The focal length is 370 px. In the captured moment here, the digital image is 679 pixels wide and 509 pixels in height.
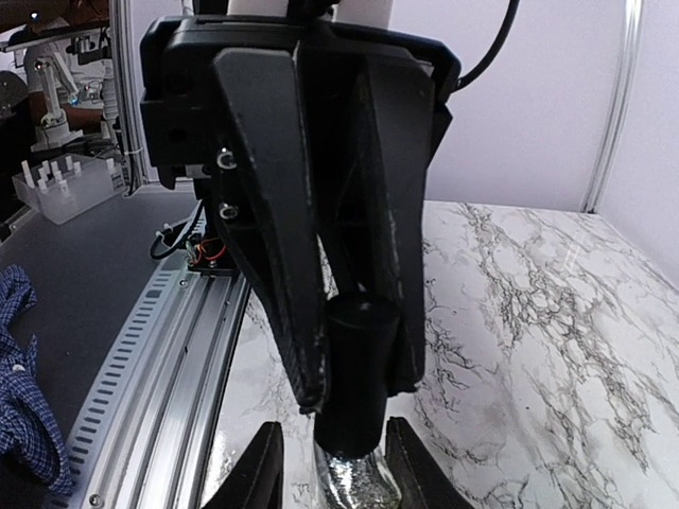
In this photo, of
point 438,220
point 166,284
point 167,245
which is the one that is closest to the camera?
point 166,284

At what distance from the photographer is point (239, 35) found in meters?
0.079

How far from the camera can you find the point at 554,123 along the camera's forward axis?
25.01 inches

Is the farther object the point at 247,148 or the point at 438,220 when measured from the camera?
the point at 438,220

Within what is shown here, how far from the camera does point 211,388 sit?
30.1 centimetres

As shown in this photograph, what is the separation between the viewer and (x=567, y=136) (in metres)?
0.649

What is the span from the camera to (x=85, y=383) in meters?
0.286

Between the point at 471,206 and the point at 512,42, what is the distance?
33.2cm

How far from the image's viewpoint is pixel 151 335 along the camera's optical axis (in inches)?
13.72

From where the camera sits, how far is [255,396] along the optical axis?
298 mm

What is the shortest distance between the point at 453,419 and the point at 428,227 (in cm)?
34.7

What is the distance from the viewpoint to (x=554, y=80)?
58.8cm

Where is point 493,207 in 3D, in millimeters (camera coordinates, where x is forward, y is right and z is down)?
(652, 313, -86)

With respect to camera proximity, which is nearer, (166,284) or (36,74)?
(166,284)

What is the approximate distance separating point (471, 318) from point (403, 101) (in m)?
0.358

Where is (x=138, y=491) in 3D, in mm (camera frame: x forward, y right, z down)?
(209, -145, 181)

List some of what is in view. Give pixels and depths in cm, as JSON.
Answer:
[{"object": "dark cap", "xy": [355, 371], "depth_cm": 6.6}, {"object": "metal rail", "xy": [159, 371], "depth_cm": 31.0}, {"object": "small silver bottle", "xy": [359, 486], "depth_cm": 6.9}]

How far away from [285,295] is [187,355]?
12.21 inches
